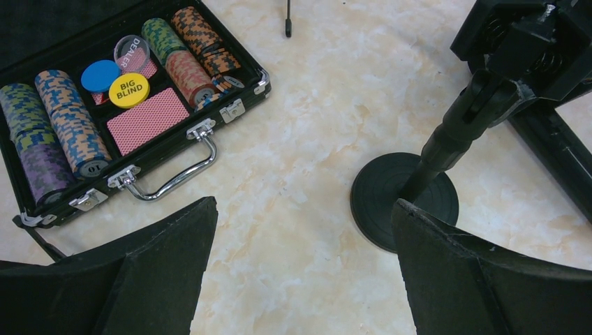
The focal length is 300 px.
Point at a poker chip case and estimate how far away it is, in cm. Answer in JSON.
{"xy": [83, 146], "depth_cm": 32.1}
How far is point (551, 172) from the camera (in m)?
0.319
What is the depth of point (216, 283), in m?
0.300
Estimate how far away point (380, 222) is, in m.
0.301
